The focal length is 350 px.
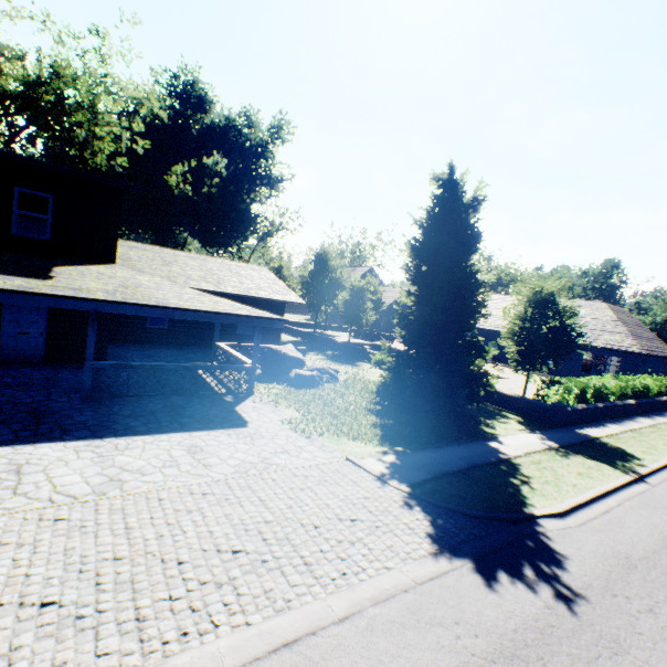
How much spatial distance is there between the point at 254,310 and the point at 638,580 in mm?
11382

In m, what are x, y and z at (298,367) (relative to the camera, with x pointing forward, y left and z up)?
(16.38, 1.60, -1.56)

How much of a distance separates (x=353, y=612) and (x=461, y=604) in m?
1.52

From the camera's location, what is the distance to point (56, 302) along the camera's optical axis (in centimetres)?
903

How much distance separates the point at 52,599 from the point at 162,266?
1901 cm

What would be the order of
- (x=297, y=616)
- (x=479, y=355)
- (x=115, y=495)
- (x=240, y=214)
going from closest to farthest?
(x=297, y=616) → (x=115, y=495) → (x=479, y=355) → (x=240, y=214)

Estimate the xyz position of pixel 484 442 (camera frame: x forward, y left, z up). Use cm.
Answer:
(1134, -483, -348)

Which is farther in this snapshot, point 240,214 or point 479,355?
point 240,214

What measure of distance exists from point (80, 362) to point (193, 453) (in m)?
9.00

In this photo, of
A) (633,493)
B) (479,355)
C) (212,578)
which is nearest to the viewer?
(212,578)

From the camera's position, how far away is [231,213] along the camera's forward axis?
2022 inches

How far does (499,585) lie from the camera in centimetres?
524

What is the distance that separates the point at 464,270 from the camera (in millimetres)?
13044

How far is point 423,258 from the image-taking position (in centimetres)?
1401

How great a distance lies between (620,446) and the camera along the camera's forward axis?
13106 mm

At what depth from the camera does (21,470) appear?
20.7 feet

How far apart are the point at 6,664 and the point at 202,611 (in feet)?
5.66

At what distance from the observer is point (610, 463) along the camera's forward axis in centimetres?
1112

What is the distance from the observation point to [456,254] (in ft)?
47.0

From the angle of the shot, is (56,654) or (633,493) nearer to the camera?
(56,654)

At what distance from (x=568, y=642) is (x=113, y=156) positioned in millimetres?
61021

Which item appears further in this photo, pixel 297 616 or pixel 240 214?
pixel 240 214

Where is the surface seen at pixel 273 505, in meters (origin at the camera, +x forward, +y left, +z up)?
(6.34, 1.08, -3.07)
